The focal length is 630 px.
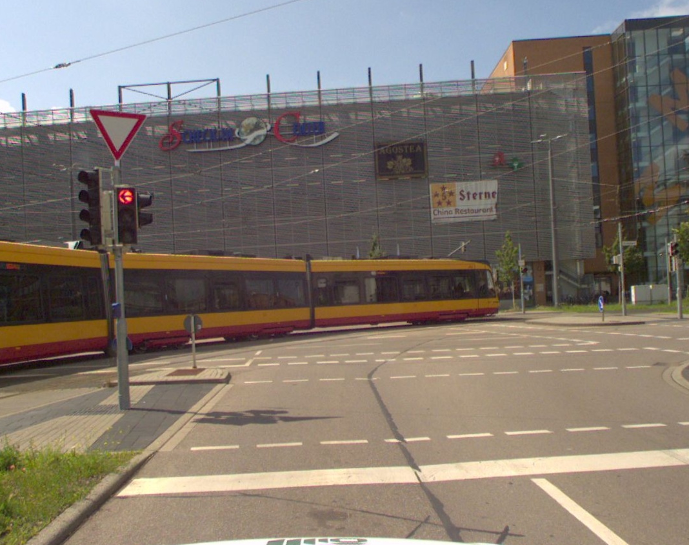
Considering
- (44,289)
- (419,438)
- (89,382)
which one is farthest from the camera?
(44,289)

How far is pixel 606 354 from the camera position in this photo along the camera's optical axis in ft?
49.0

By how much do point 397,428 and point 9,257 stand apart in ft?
40.1

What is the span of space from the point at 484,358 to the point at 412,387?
15.2 feet

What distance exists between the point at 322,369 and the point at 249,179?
54.1 meters

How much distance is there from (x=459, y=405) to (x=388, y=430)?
2010mm

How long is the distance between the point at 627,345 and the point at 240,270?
13969 millimetres

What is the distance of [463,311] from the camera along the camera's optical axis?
110 ft

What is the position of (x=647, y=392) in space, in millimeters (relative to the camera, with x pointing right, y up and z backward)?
(4561, -1804, -9713)

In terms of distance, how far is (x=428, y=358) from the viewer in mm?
15129

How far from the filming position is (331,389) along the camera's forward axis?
412 inches

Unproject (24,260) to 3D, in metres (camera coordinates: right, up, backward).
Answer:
(-8.37, 0.31, -15.83)

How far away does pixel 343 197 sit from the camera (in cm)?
6526

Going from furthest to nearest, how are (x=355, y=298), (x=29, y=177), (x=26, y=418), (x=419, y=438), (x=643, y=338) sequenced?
(x=29, y=177) → (x=355, y=298) → (x=643, y=338) → (x=26, y=418) → (x=419, y=438)

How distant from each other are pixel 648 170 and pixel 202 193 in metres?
50.2

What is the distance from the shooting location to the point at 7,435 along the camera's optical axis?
711cm

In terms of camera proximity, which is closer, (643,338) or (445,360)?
(445,360)

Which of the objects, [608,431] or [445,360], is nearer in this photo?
[608,431]

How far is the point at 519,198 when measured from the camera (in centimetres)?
6536

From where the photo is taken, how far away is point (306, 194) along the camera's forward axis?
65223mm

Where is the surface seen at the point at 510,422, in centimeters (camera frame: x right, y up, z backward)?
(197, -179, -759)

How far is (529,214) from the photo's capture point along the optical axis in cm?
6566
